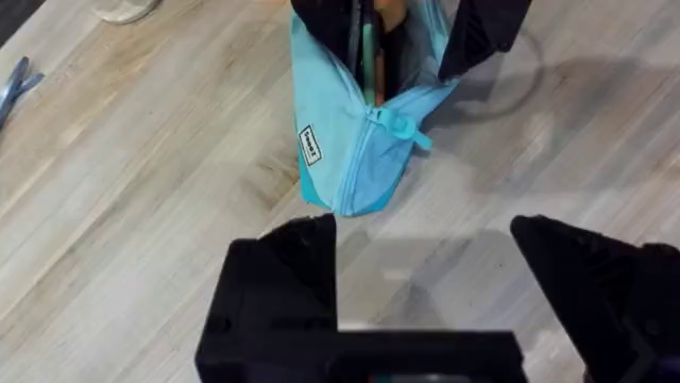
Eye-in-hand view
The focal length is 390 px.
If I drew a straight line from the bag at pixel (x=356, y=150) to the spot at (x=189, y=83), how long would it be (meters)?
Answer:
Just about 0.240 meters.
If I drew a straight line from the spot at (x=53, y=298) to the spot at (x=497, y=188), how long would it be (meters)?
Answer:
Just about 0.454 meters.
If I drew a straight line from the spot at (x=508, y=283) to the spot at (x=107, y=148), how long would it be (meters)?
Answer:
Just about 0.425 meters.
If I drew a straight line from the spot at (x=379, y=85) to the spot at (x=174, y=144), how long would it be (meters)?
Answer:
Just about 0.224 meters.
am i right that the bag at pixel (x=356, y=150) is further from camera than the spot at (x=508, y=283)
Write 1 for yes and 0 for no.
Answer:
0
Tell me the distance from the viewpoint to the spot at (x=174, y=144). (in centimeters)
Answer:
Its depth is about 40.8 centimeters.
